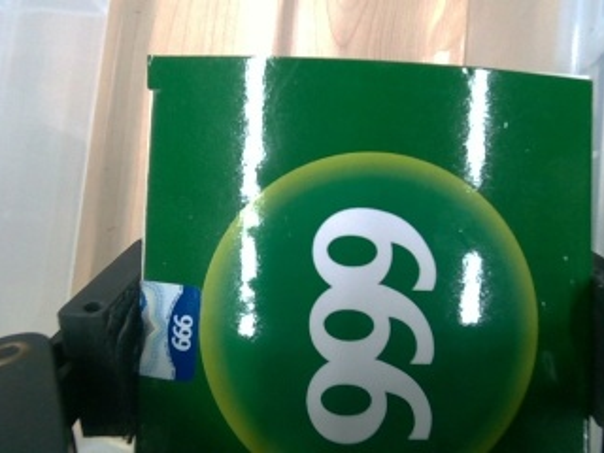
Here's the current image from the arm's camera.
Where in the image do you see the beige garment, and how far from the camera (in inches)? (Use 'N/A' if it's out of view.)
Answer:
N/A
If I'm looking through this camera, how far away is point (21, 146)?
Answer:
The depth of point (21, 146) is 8.4 inches.
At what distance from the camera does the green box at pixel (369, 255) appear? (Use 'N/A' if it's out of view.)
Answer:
From where the picture was taken, the green box at pixel (369, 255) is about 2.7 inches away.
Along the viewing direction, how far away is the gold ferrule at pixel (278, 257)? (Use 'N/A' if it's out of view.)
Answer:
N/A
